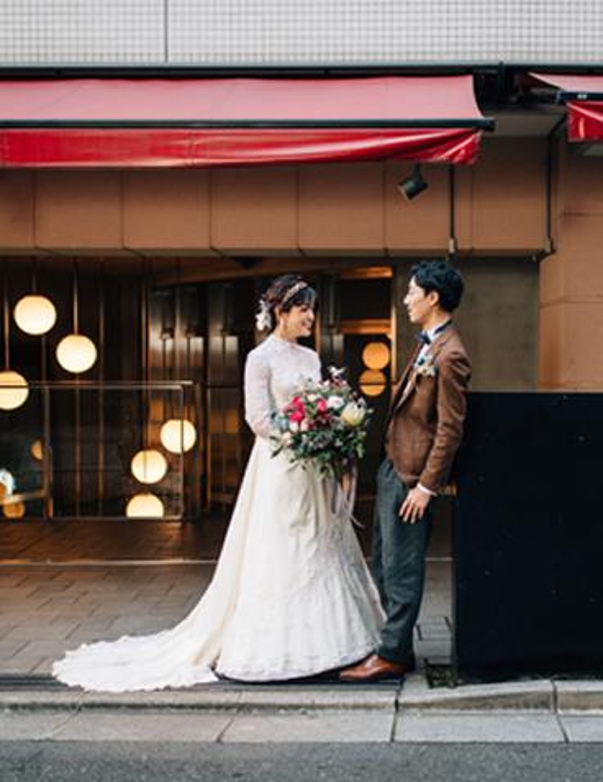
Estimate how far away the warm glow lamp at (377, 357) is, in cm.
1233.6
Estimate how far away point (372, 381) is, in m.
12.328
